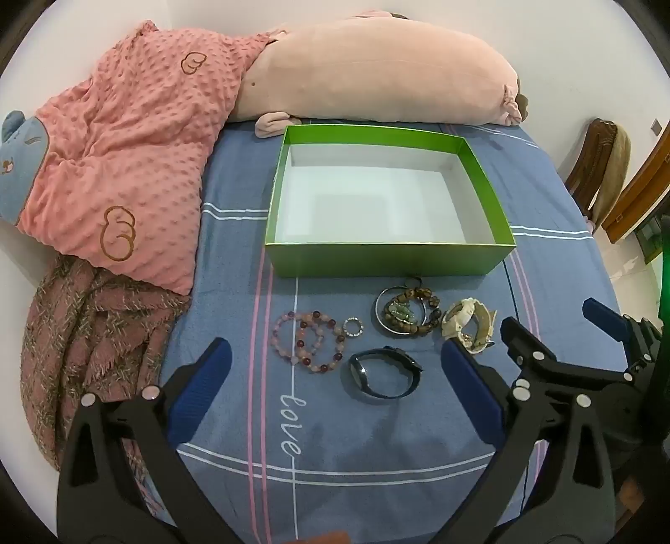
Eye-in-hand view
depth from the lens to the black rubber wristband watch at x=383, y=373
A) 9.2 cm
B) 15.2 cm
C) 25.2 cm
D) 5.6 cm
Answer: C) 25.2 cm
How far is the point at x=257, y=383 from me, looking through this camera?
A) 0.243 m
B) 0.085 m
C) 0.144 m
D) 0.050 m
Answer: A) 0.243 m
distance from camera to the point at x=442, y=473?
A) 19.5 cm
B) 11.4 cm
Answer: A) 19.5 cm
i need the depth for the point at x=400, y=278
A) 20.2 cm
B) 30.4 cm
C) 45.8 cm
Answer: B) 30.4 cm
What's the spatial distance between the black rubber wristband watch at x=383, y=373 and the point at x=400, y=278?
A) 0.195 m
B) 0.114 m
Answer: B) 0.114 m
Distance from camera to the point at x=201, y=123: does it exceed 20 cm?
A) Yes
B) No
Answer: A) Yes
